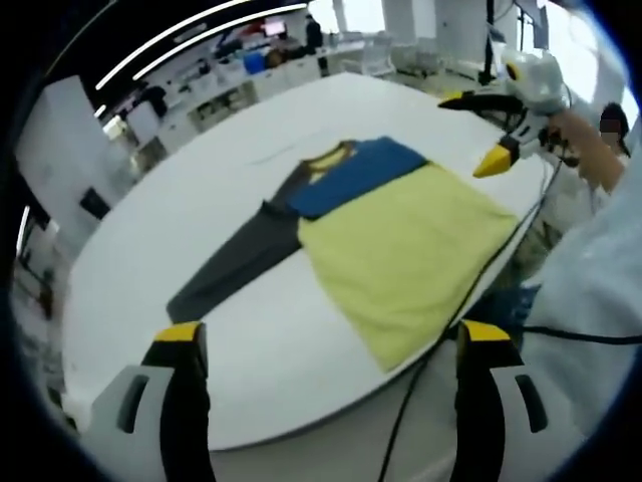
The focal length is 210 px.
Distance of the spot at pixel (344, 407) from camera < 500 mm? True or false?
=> true
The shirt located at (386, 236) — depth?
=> 346 mm
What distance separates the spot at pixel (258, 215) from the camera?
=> 428 mm
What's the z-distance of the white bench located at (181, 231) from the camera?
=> 457 mm
